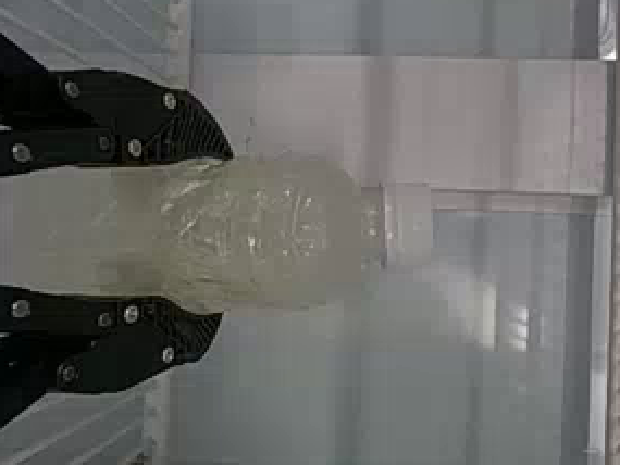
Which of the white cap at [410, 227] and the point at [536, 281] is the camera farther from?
the point at [536, 281]
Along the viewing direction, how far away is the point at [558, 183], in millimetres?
270 millimeters
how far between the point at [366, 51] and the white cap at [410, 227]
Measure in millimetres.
189 millimeters
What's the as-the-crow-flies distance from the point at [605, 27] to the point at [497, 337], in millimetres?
209 millimeters
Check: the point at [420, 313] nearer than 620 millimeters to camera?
yes
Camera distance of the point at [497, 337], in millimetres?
286 millimeters
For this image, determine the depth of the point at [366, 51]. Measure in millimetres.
306 millimeters
